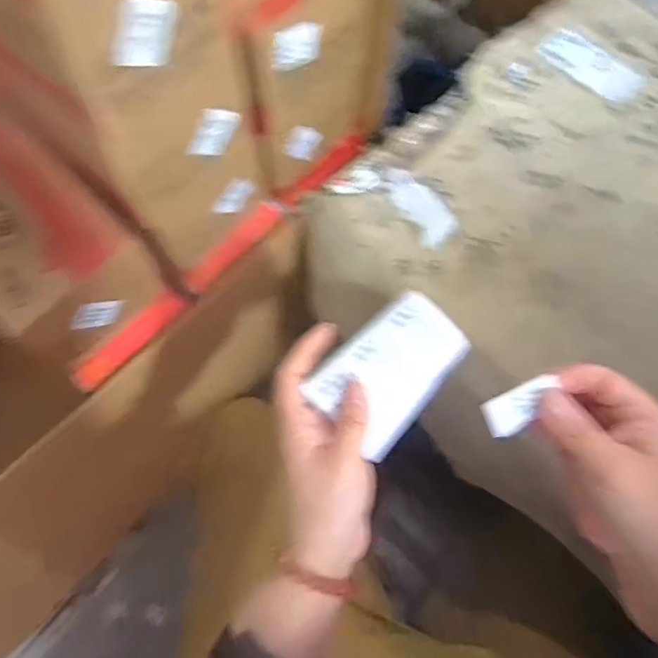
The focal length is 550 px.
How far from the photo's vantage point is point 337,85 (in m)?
0.522

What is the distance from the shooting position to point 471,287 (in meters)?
0.521

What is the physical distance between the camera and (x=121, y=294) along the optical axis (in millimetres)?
505

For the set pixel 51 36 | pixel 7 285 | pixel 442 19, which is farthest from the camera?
pixel 442 19

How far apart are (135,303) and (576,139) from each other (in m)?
0.477

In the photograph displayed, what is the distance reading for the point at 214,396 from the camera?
2.247ft

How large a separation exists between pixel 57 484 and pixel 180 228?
29.7 centimetres

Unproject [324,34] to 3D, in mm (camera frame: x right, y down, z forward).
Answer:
(-5, -246, 453)

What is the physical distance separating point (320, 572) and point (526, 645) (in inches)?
14.97

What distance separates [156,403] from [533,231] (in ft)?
1.436

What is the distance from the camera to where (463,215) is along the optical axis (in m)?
0.549

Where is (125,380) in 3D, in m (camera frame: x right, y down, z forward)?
(-0.203, 0.051, 0.536)

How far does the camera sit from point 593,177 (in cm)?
56.6

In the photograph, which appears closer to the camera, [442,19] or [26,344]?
[26,344]

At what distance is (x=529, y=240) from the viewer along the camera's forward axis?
540 millimetres

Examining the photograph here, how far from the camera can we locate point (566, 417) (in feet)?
1.054

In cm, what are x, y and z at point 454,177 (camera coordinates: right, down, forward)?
(12.6, -15.3, 55.9)

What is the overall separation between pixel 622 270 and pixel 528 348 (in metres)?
0.122

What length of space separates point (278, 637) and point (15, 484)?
349mm

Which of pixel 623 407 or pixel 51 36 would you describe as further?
pixel 623 407

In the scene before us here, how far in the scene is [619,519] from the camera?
1.026 feet

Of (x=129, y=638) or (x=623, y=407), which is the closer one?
(x=623, y=407)

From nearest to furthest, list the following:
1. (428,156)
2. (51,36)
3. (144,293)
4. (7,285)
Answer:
(51,36)
(7,285)
(144,293)
(428,156)
